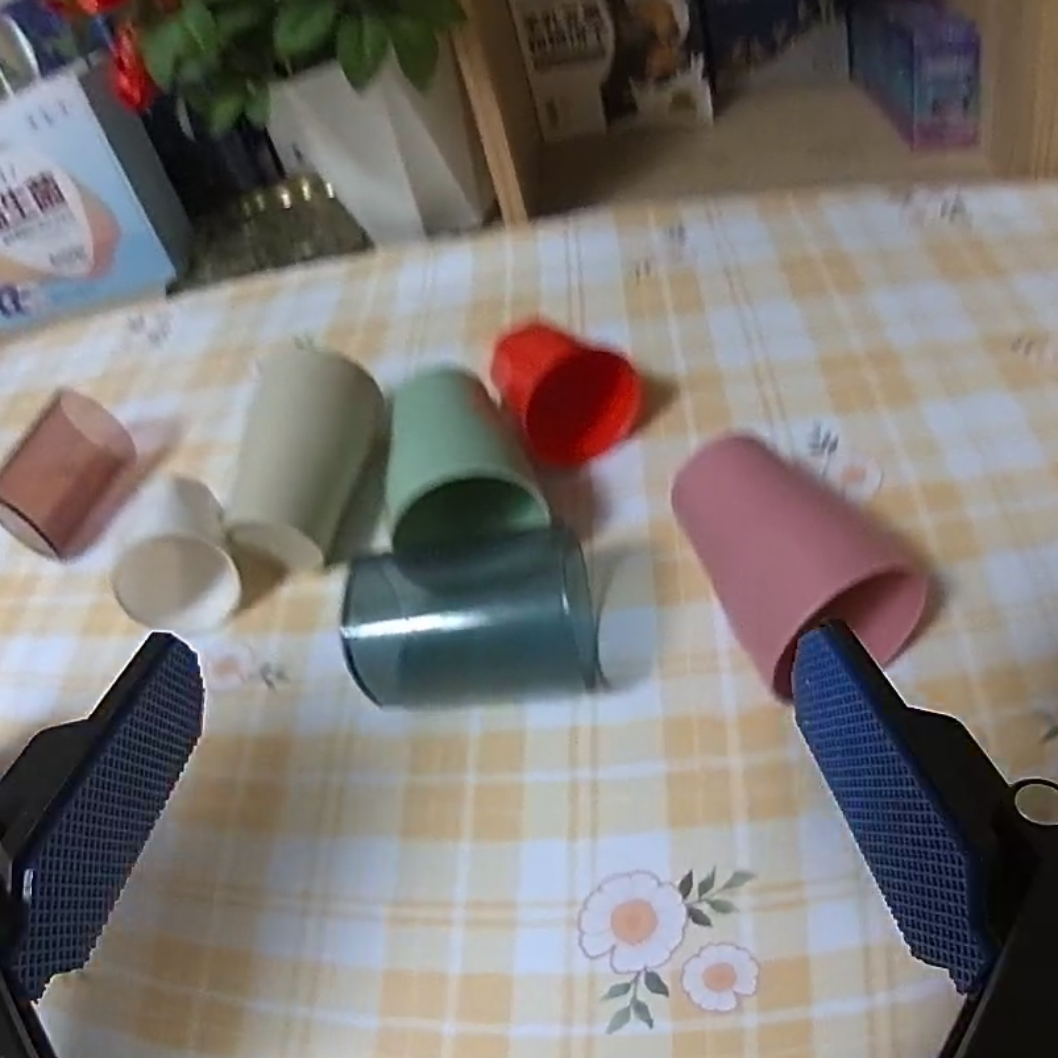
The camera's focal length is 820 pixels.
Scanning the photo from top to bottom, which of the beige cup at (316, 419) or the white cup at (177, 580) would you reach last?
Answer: The white cup
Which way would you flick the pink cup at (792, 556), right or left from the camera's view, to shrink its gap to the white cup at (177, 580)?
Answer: Left
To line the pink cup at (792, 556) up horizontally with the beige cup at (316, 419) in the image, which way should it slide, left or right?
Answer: Left
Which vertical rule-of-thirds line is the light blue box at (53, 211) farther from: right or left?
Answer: Right
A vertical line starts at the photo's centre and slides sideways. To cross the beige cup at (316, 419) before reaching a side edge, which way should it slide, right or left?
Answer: Left
